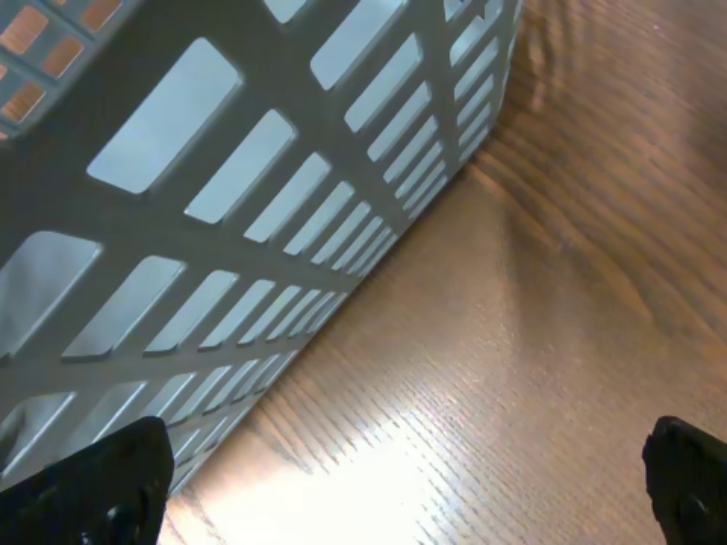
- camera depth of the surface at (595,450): 23.6 centimetres
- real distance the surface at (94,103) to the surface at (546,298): 23.4 centimetres
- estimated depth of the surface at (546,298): 25.4 centimetres
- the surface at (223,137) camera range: 8.5 centimetres
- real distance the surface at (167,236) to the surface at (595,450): 23.0 centimetres
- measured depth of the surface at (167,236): 9.3 centimetres
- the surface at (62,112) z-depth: 6.2 centimetres
